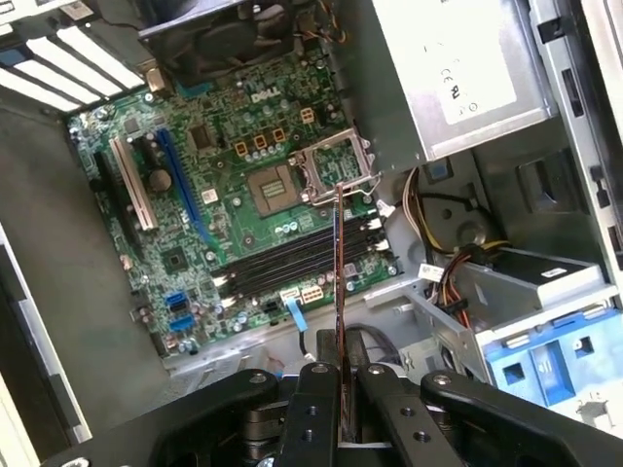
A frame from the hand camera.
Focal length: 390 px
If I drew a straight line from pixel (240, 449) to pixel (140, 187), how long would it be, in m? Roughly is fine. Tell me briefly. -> The straight-line distance between pixel (240, 449) and pixel (140, 187) is 0.30 m.
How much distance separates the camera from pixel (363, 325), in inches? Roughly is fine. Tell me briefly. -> The distance between the lens and pixel (363, 325) is 15 in.
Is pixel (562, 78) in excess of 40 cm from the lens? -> No.
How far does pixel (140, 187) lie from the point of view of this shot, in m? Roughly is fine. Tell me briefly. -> Pixel (140, 187) lies at roughly 0.35 m from the camera.
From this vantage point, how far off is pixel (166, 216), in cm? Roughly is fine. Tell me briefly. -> Measured from the camera, pixel (166, 216) is 36 cm away.
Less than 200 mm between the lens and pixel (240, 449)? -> Yes.
